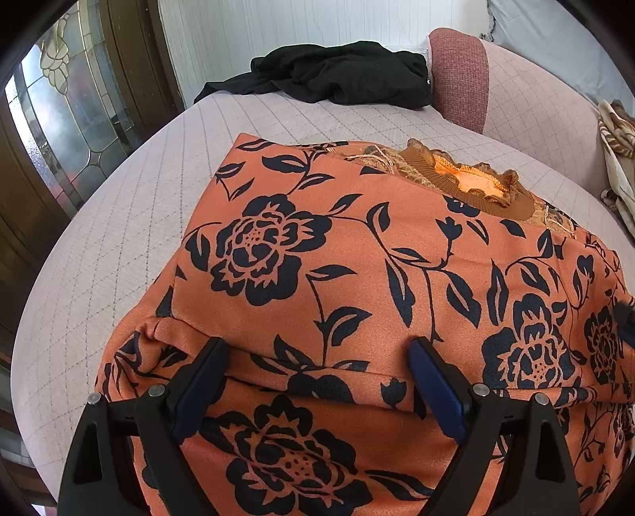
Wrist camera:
Query: The point at (230, 426) and the point at (482, 167): which one is nearer to the camera?
Result: point at (230, 426)
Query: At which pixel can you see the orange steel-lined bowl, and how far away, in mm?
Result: no orange steel-lined bowl in view
Query: I want to know how far the bed at (119, 222) is from the point at (289, 364). Answer in mm. No need to be exact. Leave out the unit.
Result: 239
